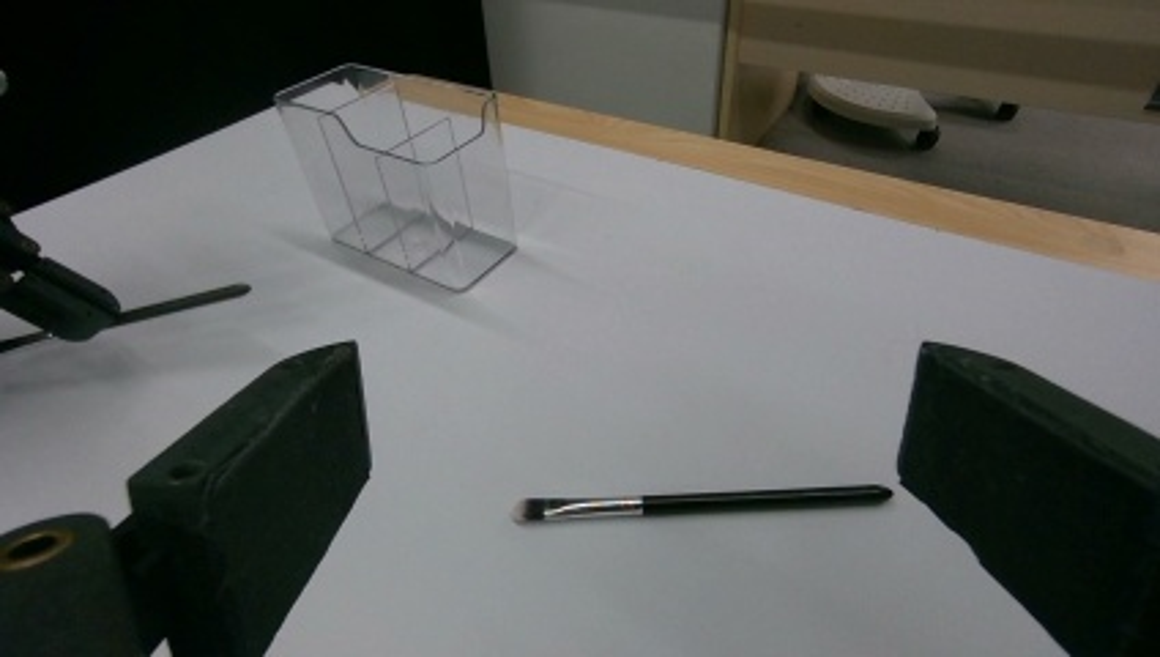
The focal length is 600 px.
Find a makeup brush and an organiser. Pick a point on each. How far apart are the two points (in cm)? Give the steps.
Makeup brush: pixel (537, 510), depth ≈ 24.5 cm
Organiser: pixel (409, 195), depth ≈ 32.4 cm
Offset in the image plane ≈ 16.5 cm
Depth offset = 32.4 - 24.5 = 7.9 cm
Total distance = √(offset in the image plane² + depth offset²) = √(16.5² + 7.9²) = 18.3 cm
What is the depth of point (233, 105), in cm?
112.3
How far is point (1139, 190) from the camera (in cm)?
147.7
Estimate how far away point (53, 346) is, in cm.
34.6
